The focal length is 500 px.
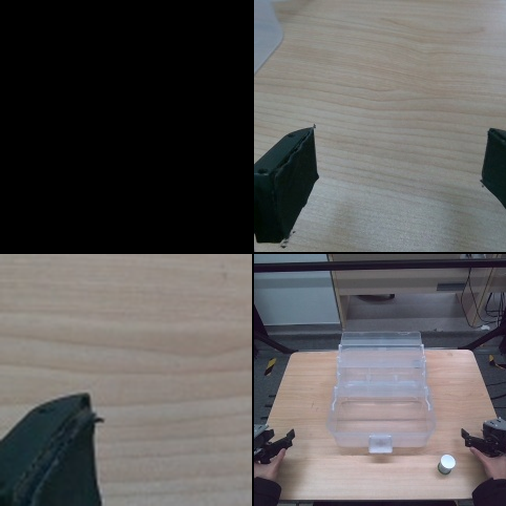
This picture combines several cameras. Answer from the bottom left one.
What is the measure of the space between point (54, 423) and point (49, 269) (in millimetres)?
137

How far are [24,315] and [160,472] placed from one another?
0.271 ft

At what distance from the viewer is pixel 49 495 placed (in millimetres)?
78

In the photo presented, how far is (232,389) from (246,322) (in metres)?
0.034

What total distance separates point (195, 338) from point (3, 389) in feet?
0.231

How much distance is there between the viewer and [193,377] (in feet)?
0.586

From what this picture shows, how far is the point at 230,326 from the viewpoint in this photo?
0.635 feet

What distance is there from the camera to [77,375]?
0.590 ft

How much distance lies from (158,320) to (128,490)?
7.2 cm

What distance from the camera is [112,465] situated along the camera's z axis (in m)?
0.158

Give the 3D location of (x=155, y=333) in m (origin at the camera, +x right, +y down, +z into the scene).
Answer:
(0.012, -0.017, 0.192)

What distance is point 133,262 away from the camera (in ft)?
0.710

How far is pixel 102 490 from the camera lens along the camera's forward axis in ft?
0.503

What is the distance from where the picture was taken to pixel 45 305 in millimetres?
200

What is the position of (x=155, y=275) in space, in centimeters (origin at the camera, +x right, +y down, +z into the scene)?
(1.3, -4.3, 21.1)

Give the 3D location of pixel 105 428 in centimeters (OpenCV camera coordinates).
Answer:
(-0.6, 1.6, 16.7)

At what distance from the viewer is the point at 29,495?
73mm
